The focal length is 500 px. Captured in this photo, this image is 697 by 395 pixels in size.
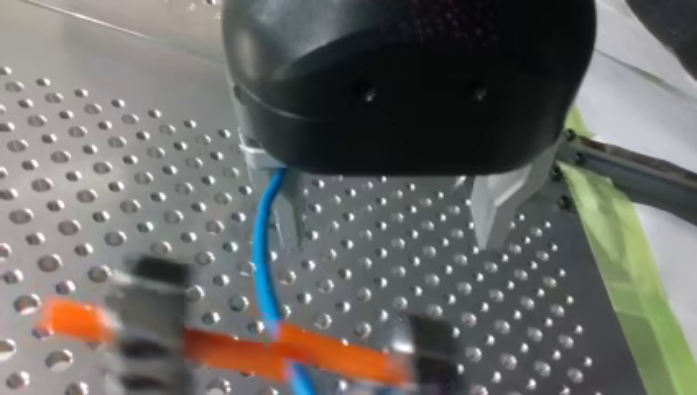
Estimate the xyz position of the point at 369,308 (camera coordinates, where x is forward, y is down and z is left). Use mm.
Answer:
(250, 48, -7)

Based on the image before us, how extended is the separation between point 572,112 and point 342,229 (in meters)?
0.292

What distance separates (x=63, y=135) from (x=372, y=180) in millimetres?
171

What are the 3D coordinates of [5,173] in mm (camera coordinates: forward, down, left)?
(235, -19, 164)

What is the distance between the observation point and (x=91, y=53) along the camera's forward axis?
30.4 centimetres

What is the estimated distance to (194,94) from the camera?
31.1cm

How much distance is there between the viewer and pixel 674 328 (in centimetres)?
31.5

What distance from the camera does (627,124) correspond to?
19.19 inches

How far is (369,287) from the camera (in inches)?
10.17

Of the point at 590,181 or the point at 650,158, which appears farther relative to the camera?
the point at 650,158

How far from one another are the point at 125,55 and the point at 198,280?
17.0cm

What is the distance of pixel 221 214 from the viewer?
0.257 m

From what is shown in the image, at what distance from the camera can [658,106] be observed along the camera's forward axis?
55.0 cm

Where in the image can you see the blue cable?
(262, 247)

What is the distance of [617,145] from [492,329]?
27.4 cm

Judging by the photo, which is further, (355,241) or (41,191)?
(355,241)

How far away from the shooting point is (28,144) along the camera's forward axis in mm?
248
